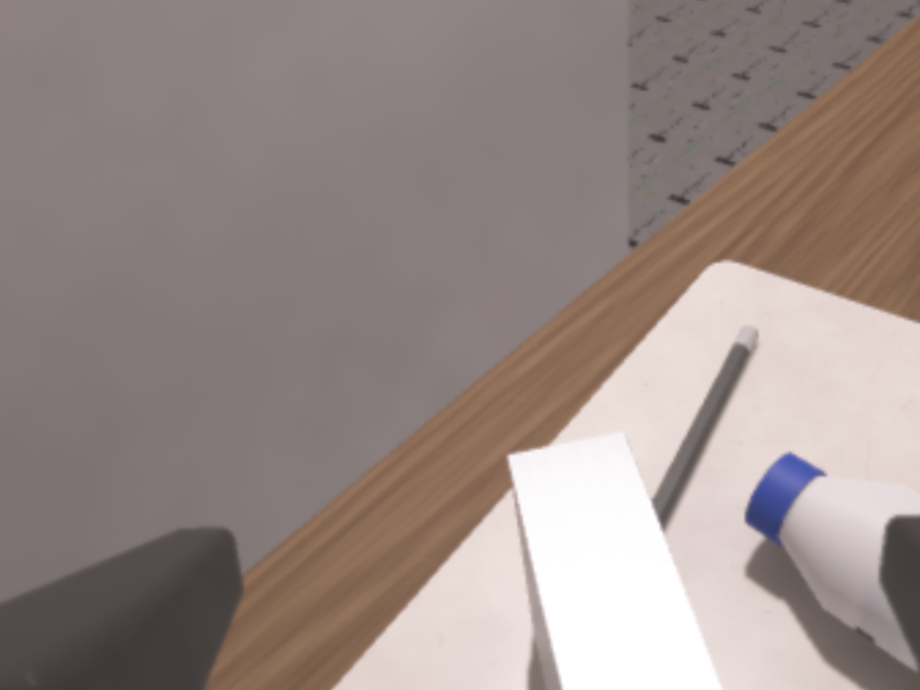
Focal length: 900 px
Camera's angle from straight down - 49 degrees
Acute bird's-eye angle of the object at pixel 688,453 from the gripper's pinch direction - 63 degrees
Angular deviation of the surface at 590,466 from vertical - 90 degrees
